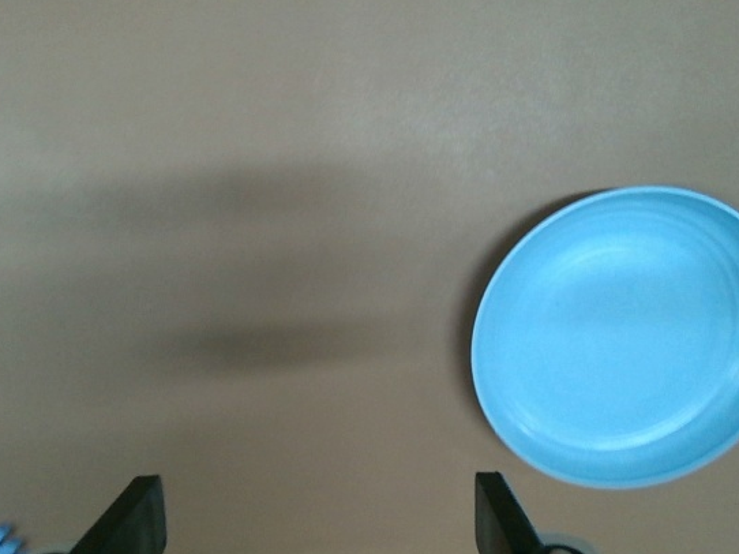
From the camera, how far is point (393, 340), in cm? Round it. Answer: 35 cm.
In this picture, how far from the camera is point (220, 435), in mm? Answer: 368 mm.
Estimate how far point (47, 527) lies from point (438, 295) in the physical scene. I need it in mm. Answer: 341 mm.
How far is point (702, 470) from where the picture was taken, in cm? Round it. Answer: 37 cm.
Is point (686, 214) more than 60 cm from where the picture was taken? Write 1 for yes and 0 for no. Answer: 0
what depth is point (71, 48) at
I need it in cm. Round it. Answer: 31 cm.
